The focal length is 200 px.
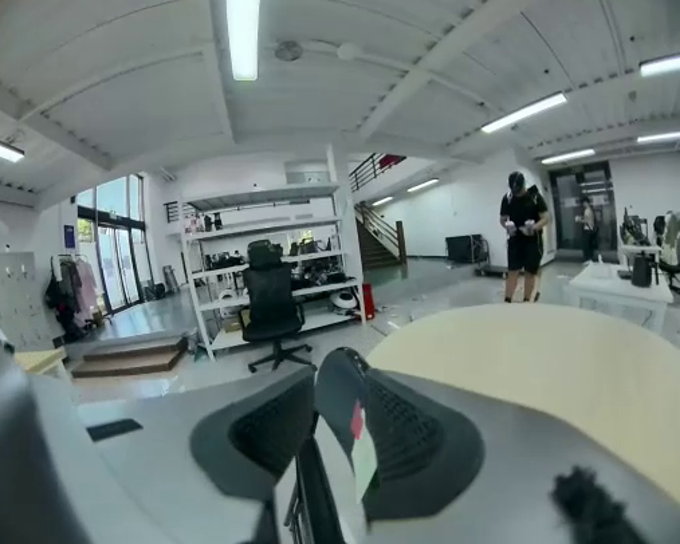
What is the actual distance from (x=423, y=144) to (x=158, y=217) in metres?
8.988

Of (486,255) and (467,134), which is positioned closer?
(467,134)

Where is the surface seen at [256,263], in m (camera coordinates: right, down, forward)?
(-0.884, -0.092, 2.067)

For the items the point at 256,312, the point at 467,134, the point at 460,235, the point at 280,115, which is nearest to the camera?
the point at 256,312

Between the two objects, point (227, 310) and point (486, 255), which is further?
point (486, 255)

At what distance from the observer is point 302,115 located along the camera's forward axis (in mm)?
2311

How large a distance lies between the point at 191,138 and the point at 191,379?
3.016 m

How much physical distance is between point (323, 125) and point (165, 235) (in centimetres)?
777.8

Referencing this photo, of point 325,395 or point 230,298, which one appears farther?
point 230,298

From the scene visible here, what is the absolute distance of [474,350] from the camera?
525mm

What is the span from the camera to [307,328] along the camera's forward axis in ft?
7.916

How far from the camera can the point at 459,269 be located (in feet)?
12.982

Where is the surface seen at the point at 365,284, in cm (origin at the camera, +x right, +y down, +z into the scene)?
(34.2, 17.2, 269.4)

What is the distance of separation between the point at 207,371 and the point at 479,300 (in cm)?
373.8

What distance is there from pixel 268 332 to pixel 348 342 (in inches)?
37.90

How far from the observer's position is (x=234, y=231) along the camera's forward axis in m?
2.056

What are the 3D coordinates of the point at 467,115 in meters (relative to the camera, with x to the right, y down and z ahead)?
(1.980, -2.441, 2.384)

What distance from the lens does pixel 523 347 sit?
459mm

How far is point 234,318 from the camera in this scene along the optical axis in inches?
100.22

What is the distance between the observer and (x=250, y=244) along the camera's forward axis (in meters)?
2.249

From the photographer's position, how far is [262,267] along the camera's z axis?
207.4 centimetres

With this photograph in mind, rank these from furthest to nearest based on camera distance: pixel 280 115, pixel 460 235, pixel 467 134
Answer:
1. pixel 460 235
2. pixel 467 134
3. pixel 280 115

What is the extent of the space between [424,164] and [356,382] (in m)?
5.141
